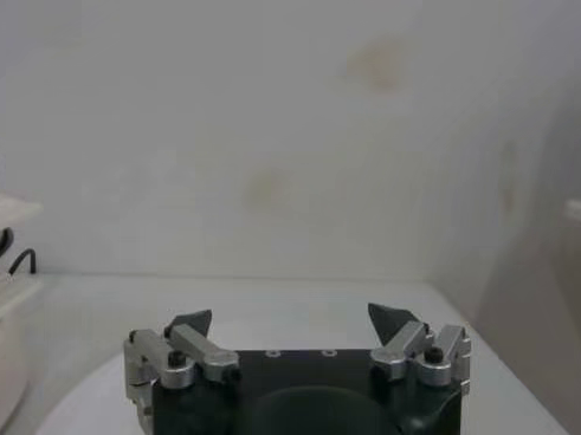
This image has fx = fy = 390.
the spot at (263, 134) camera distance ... 0.552 meters.
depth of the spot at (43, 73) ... 0.509 meters.
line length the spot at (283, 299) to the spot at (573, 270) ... 0.484 meters.
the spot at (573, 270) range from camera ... 0.650 meters.
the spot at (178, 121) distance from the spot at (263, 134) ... 0.120 meters.
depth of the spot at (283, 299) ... 0.549 meters.
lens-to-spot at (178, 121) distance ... 0.539 meters.
